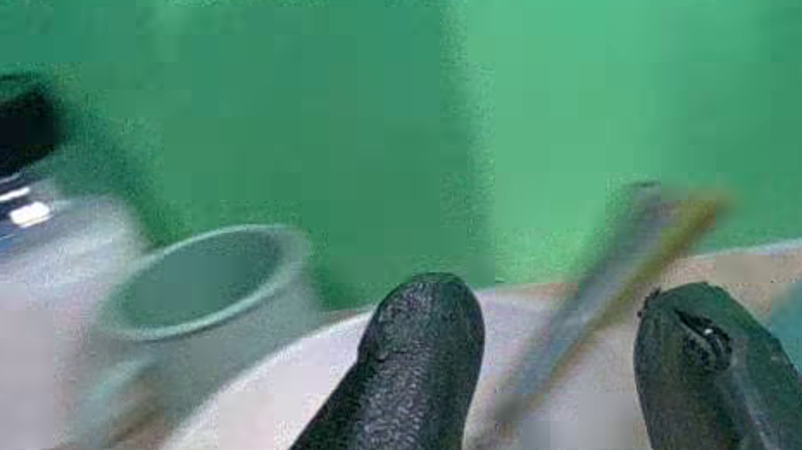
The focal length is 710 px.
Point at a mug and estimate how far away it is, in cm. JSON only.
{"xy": [194, 328], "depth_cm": 26.0}
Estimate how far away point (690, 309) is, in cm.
8.6
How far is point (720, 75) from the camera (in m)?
0.341
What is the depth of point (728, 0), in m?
0.325
